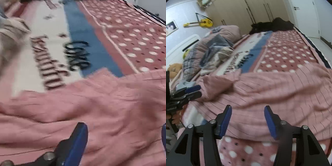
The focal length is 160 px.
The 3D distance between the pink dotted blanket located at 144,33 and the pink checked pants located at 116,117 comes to thirty-seven centimetres.
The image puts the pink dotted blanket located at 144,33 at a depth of forty-six centimetres.
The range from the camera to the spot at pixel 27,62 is thirty-five centimetres.
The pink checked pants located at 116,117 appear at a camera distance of nineteen centimetres.
